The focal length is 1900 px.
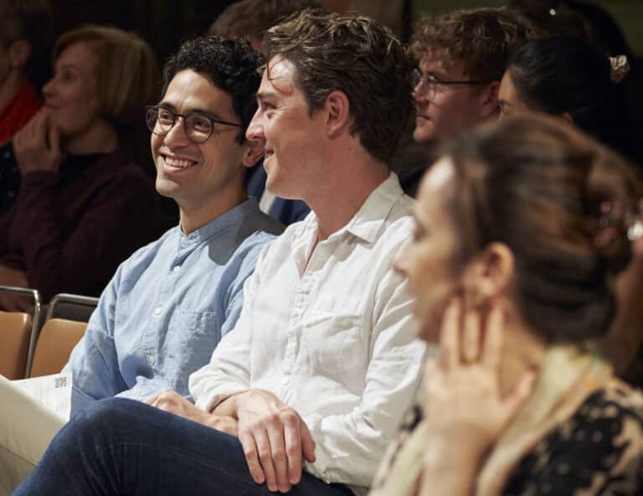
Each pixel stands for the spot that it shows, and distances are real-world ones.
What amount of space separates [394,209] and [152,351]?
86 centimetres

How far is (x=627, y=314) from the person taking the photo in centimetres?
256

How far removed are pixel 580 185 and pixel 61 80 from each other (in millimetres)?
4831

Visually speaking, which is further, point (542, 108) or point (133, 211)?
point (133, 211)

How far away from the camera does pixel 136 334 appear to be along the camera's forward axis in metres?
4.31

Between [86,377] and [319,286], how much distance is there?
1.04 meters

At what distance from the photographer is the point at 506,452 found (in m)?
1.92

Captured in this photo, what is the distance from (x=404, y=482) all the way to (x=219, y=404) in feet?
4.98

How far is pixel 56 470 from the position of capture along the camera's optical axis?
3112 millimetres

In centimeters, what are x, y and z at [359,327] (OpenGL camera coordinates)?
(7, -14, -339)

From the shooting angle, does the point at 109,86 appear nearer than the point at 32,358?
No

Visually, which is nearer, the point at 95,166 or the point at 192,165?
the point at 192,165

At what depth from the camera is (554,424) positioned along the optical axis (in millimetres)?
1922

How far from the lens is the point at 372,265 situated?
11.4 ft

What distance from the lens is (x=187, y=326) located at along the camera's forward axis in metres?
4.15

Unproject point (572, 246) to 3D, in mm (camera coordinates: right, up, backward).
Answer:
(248, 1, -1879)

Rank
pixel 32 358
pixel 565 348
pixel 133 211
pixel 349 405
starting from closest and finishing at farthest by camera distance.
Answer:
pixel 565 348, pixel 349 405, pixel 32 358, pixel 133 211

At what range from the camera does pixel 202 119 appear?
4.40 m

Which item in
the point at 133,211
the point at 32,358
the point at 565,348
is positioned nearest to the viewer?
the point at 565,348

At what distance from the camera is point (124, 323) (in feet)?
14.4

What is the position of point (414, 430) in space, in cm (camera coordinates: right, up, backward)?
(11, -21, -222)

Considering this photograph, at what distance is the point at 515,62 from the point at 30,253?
2.23 meters

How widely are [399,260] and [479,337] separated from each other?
1.03ft
